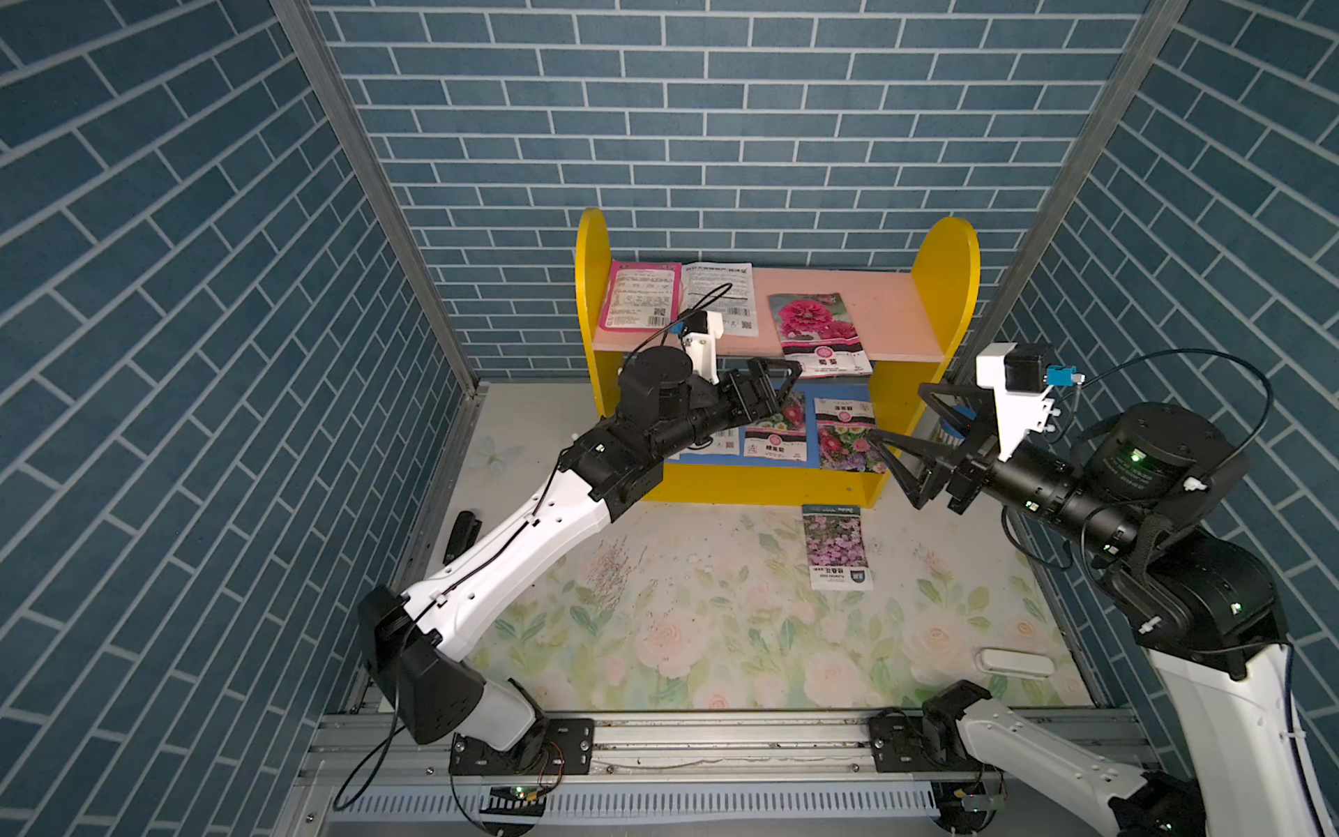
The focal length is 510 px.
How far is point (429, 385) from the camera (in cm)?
111.3
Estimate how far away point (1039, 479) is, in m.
0.42
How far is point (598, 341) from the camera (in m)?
0.72
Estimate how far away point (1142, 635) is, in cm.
37.2
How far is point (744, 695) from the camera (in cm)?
80.2
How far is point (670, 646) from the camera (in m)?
0.85
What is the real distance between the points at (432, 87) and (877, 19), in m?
0.67
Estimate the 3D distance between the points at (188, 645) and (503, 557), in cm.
90.6
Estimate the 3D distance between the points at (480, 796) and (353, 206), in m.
0.94
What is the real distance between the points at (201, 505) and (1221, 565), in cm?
95.0
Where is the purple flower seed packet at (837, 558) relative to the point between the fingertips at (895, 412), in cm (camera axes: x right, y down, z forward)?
6.2, 25.5, 43.2
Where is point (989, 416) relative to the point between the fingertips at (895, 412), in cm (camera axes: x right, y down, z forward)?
8.4, 0.4, -1.5
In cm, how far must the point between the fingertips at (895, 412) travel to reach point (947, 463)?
10.6
